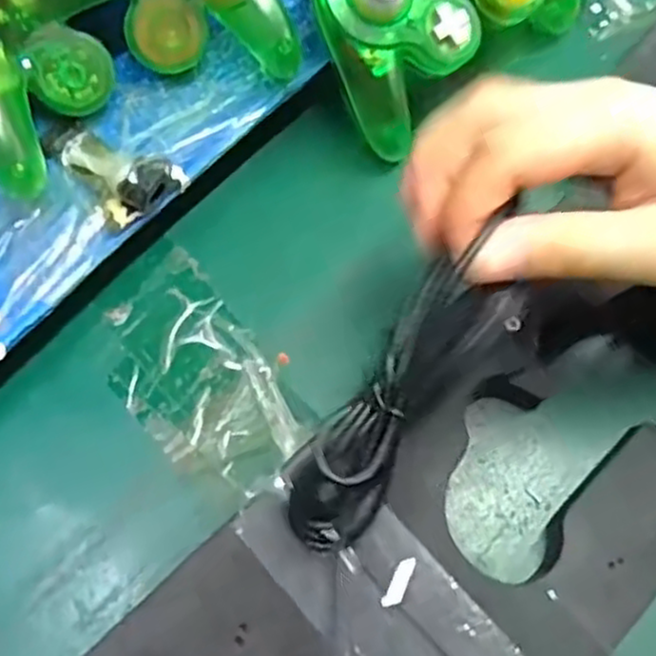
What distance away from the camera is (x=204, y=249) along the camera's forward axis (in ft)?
1.136

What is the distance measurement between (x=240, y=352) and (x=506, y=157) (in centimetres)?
16.4

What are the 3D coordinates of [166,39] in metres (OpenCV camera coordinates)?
(-0.069, -0.124, 0.317)

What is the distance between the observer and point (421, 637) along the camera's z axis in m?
0.261

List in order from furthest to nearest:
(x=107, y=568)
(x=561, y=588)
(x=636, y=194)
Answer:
(x=107, y=568)
(x=561, y=588)
(x=636, y=194)

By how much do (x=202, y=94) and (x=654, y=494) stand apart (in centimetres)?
25.3

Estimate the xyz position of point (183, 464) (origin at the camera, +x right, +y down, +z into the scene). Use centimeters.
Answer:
(-5.8, 5.5, 31.0)

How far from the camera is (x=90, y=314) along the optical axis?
13.20 inches

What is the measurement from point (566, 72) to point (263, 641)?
1.029ft

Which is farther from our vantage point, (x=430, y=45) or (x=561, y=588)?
(x=430, y=45)

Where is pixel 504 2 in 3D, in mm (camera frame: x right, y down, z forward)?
(80, -148, 326)

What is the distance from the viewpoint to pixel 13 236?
1.018 feet

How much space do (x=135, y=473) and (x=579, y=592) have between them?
17.7 cm

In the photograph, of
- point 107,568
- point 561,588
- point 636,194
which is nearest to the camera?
point 636,194

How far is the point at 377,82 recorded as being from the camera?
0.322m

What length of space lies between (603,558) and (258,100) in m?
0.237

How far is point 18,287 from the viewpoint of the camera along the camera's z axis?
0.302m

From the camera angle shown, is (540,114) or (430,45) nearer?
(540,114)

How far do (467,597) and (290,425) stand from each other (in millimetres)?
99

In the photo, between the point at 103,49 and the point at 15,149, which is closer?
the point at 15,149

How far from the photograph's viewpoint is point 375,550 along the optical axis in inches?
10.54

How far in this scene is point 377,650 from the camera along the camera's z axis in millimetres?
260

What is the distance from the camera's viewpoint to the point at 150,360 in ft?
1.075
